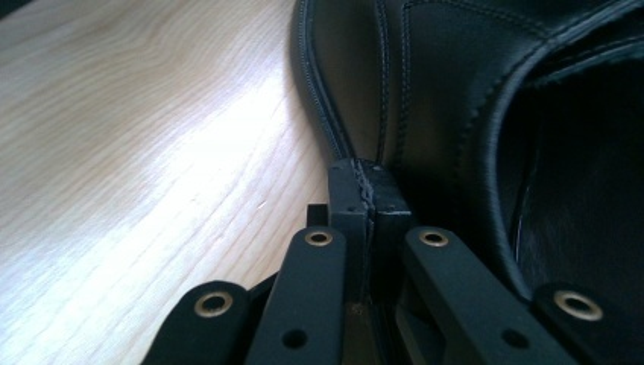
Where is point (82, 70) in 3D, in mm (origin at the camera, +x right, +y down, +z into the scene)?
(-96, -45, 131)

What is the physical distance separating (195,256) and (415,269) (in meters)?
0.09

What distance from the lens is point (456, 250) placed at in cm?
7.2

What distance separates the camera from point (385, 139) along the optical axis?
10.8 cm

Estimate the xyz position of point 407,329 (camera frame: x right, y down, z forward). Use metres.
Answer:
(0.019, 0.033, 0.073)

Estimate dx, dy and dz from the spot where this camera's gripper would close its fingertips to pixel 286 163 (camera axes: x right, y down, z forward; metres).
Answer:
(-0.026, -0.011, 0.036)

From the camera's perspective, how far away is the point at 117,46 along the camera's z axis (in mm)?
139

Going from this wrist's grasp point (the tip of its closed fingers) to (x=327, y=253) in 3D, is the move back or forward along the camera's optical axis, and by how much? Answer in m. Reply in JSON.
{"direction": "back", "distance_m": 0.041}

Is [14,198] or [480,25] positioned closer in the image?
[480,25]

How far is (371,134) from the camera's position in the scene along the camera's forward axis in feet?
0.38

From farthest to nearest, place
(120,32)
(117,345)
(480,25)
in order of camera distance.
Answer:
(120,32), (117,345), (480,25)

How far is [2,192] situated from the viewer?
11.1 centimetres

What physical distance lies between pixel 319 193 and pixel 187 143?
6.0 cm

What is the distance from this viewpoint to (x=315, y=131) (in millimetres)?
158

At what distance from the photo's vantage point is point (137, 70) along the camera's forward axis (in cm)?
13.9

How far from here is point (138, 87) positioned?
13.7 centimetres

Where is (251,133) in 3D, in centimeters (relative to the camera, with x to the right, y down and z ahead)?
(-3.2, -2.2, 14.7)

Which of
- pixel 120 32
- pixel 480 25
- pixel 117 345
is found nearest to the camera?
pixel 480 25

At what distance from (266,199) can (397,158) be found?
61 millimetres

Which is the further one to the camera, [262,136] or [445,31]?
[262,136]

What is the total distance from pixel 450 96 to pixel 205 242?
0.10 meters

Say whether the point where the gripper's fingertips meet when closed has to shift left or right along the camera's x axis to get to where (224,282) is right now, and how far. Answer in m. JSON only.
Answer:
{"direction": "left", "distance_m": 0.029}

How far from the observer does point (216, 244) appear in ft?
0.42

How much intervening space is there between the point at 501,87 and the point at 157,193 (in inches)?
4.70

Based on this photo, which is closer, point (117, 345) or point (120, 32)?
point (117, 345)

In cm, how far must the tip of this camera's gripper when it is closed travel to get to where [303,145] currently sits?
5.0
